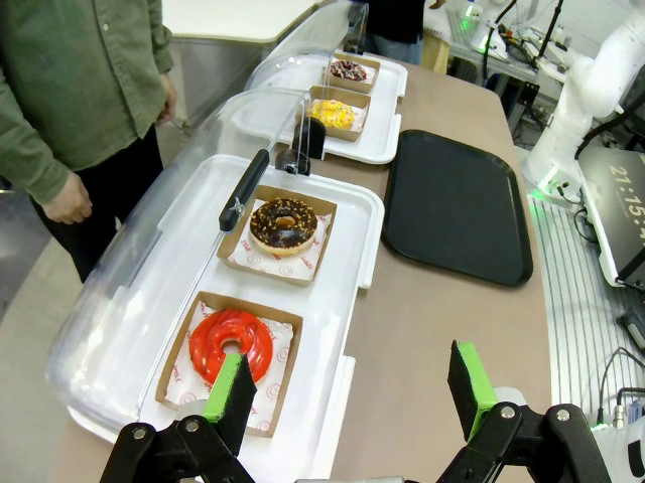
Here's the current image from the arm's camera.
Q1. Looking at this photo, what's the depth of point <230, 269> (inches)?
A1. 18.8 inches

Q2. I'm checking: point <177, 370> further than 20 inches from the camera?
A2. no

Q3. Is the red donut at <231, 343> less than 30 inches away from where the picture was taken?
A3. yes

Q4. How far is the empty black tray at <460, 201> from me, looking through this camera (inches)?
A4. 24.5 inches

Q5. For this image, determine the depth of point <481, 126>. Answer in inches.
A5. 31.8 inches

